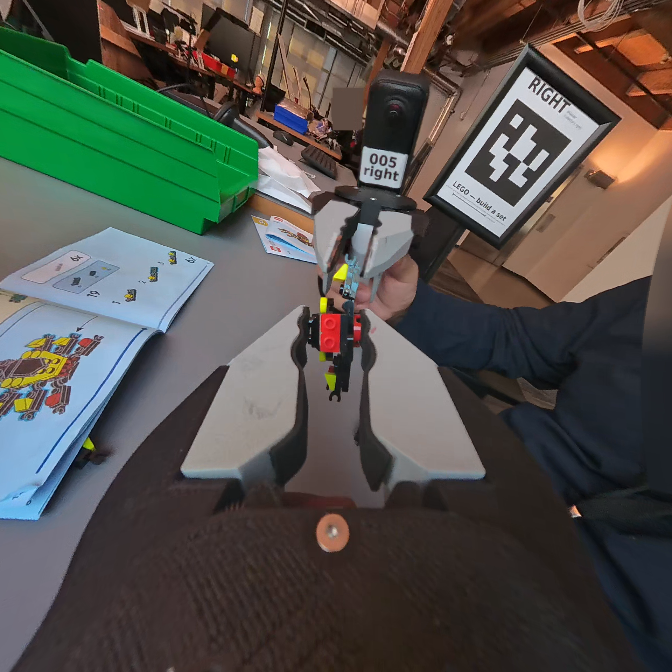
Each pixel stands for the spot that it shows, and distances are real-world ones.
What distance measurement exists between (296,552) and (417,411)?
45mm

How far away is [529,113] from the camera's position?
0.589 m

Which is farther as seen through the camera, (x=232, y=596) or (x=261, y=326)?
(x=261, y=326)

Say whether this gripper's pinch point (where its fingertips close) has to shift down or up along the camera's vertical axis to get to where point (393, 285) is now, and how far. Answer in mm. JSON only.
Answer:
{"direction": "up", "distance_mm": 34}

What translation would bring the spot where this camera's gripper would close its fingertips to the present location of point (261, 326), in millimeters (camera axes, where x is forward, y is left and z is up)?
(120, 72, -6)

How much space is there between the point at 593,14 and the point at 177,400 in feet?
17.562

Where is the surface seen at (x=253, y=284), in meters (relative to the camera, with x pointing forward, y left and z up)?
(0.326, 0.096, 0.060)

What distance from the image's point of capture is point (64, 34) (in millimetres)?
1278

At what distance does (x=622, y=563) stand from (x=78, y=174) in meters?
0.613

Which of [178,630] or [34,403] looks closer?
[178,630]

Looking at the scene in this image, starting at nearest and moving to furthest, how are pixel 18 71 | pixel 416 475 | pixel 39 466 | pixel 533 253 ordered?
1. pixel 416 475
2. pixel 39 466
3. pixel 18 71
4. pixel 533 253

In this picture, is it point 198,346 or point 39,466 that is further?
point 198,346

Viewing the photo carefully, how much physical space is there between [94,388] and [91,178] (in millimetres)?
304

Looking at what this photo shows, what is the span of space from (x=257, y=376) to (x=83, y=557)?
5.1 cm

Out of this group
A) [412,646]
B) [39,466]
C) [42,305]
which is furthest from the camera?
[42,305]

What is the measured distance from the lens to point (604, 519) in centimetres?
22.7

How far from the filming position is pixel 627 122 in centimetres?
392.8

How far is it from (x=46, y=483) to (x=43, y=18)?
2.114 m

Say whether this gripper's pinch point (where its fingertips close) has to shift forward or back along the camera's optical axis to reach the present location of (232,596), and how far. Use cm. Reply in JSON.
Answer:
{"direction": "back", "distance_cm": 11.0}

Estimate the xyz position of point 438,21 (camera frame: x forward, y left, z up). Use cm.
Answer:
(268.2, -97.4, 298.8)

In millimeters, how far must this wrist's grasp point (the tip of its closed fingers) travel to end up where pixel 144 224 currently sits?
302

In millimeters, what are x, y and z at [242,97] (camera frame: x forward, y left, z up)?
(4577, 1526, 3878)

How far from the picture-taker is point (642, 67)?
145.88 inches

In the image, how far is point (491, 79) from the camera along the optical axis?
15.441 ft

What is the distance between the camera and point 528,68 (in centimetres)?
55.3

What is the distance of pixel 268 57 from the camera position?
4.896m

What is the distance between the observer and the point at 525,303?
4148 mm
